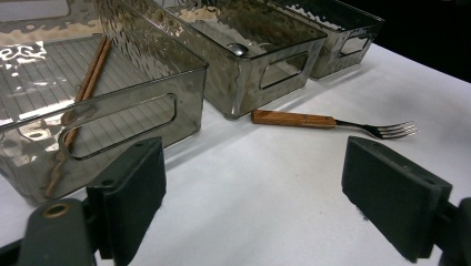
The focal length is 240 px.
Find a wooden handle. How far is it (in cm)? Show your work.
Location: (269, 118)
Opposite edges: (251, 116), (334, 122)
Span in the image = √((334 − 251)² + (122 − 116)²) = 83 px
Actual span ≈ 9.8 cm
Depth = focal length × actual span ÷ span in the image = 240 × 9.8 ÷ 83 = 28.3 cm
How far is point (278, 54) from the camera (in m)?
0.246
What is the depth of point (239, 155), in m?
0.235
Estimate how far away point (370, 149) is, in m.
0.084
